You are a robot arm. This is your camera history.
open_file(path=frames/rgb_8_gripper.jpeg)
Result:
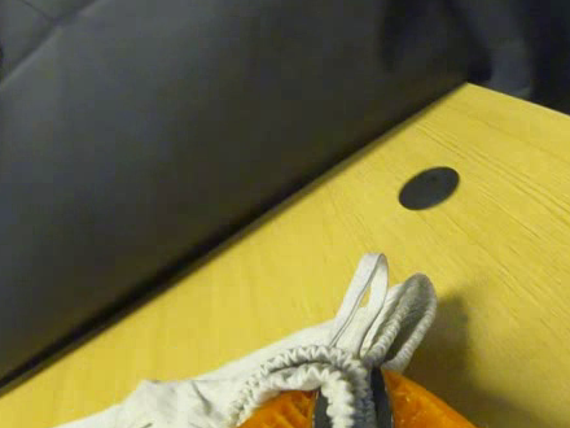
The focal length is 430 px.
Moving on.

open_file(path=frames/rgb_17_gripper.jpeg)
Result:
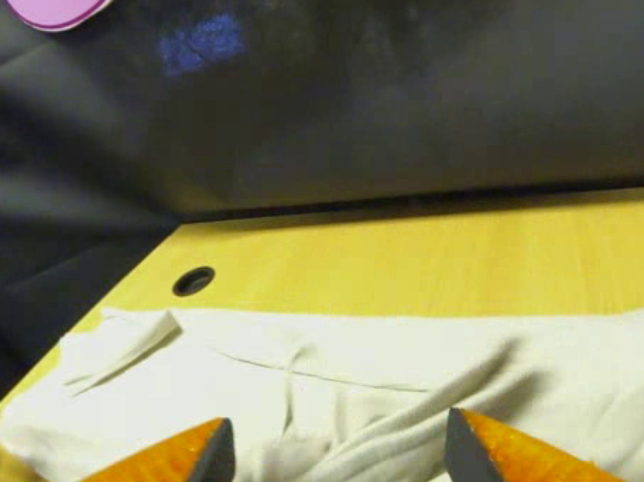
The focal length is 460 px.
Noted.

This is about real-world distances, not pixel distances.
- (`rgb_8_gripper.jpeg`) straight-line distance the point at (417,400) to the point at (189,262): 38.5cm
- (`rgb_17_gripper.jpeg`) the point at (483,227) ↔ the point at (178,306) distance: 32.3cm
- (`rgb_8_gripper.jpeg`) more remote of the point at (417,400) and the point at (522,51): the point at (522,51)
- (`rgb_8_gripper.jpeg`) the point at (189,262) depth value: 46.4cm
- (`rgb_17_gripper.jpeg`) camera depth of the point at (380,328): 34.2cm
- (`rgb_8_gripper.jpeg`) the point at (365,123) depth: 41.8cm
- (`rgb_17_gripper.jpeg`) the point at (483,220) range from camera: 42.9cm
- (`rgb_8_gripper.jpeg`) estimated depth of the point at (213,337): 34.0cm
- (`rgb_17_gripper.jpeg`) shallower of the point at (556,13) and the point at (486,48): the point at (556,13)
